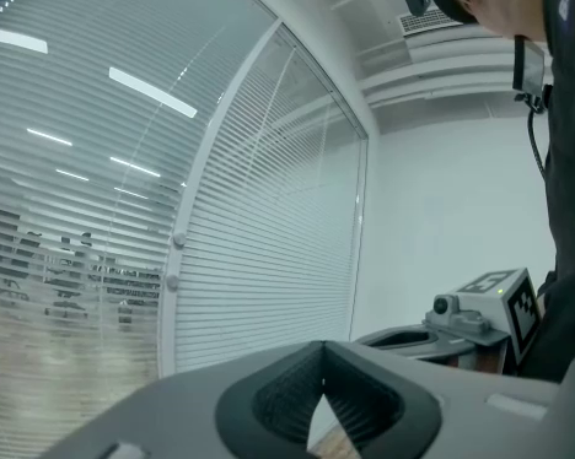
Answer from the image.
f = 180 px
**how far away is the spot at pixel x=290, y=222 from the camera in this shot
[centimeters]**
roughly 68.4 centimeters

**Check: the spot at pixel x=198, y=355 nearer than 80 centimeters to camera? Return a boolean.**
true

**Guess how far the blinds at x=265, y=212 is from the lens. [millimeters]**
roughly 615 millimeters

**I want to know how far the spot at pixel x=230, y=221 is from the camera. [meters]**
roughly 0.530 meters

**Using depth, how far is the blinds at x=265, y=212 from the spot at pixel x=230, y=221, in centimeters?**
roughly 12.8 centimeters

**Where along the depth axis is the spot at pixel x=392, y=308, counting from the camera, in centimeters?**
roughly 95.1 centimeters

